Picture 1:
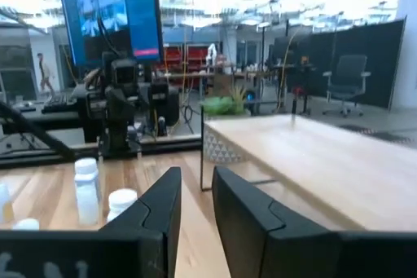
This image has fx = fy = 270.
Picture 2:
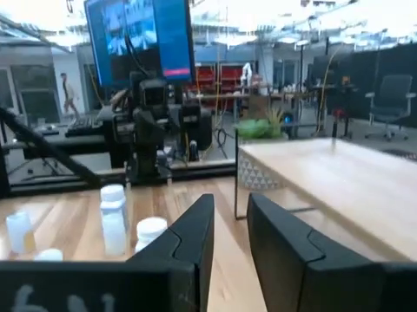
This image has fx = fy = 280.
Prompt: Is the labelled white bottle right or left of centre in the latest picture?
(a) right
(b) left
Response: (b)

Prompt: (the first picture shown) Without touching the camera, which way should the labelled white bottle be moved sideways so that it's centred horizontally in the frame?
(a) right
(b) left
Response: (a)

